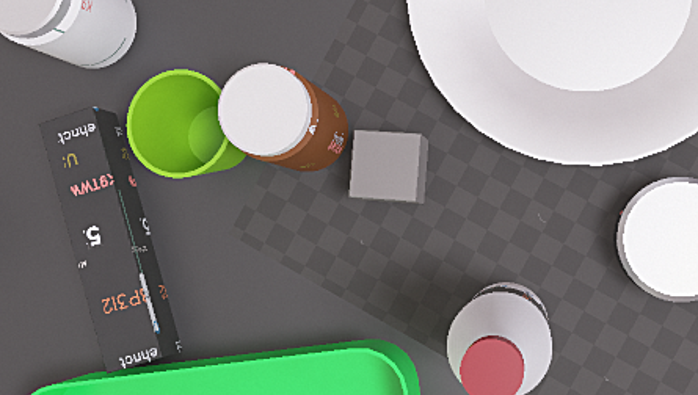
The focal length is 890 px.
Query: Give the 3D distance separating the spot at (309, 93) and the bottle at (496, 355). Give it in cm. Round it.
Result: approx. 23 centimetres
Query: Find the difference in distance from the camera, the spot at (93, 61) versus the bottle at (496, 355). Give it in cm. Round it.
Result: approx. 28 centimetres
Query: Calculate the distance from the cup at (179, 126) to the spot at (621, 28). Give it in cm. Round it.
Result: approx. 33 centimetres
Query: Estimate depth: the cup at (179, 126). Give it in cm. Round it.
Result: approx. 67 centimetres
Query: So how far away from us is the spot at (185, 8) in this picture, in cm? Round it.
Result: approx. 69 centimetres
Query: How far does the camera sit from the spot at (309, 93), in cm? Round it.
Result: approx. 57 centimetres
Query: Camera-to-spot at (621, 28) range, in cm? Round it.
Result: approx. 62 centimetres
